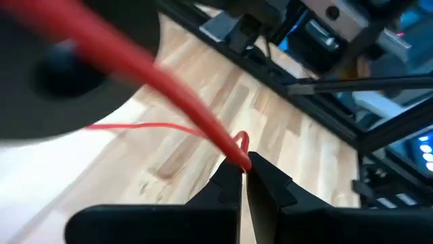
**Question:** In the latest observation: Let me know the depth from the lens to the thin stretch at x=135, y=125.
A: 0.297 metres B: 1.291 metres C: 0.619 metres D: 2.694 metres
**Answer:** A: 0.297 metres

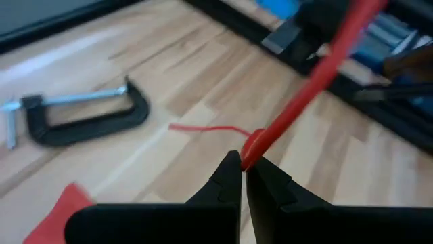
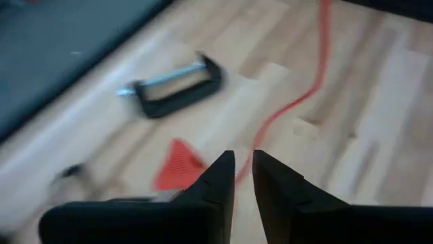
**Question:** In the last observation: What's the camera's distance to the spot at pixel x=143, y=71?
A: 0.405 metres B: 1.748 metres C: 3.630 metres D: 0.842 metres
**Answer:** A: 0.405 metres

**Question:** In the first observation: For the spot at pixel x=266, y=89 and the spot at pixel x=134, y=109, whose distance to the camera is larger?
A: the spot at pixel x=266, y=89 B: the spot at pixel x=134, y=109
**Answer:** A: the spot at pixel x=266, y=89

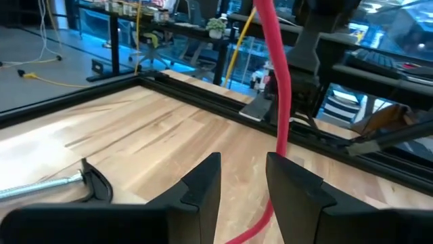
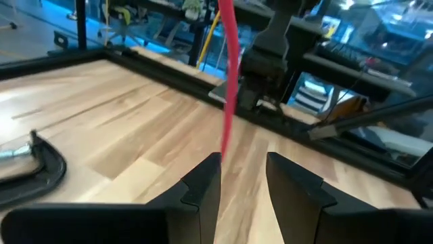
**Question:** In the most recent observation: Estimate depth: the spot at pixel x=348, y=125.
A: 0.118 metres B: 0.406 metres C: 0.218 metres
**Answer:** B: 0.406 metres

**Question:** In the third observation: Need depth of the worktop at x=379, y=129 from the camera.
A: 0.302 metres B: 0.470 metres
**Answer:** A: 0.302 metres

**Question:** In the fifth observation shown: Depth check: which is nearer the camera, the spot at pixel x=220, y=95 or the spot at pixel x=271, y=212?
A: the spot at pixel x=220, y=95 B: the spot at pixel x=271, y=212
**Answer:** B: the spot at pixel x=271, y=212

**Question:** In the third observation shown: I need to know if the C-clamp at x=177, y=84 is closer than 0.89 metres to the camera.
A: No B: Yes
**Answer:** B: Yes

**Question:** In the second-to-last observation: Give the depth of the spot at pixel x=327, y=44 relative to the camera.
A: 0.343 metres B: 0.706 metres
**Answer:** B: 0.706 metres

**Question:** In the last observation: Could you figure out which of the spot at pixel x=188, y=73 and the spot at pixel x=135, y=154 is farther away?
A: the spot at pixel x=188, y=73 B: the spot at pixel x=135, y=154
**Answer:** A: the spot at pixel x=188, y=73

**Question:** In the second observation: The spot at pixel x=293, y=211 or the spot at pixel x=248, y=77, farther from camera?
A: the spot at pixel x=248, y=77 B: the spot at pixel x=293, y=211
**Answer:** A: the spot at pixel x=248, y=77

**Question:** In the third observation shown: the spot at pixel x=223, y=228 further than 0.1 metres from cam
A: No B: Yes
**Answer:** A: No

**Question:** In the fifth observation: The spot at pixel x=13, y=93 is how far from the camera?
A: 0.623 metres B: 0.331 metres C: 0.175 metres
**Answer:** B: 0.331 metres

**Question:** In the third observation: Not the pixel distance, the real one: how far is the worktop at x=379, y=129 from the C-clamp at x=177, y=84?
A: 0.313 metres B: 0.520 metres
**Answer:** A: 0.313 metres

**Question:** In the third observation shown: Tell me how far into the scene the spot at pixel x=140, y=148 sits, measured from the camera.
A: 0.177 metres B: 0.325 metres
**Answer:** B: 0.325 metres

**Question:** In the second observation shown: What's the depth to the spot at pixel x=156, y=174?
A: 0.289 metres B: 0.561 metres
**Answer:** A: 0.289 metres

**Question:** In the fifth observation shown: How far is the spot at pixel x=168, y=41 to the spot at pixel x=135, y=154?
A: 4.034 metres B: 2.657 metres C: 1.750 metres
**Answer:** B: 2.657 metres

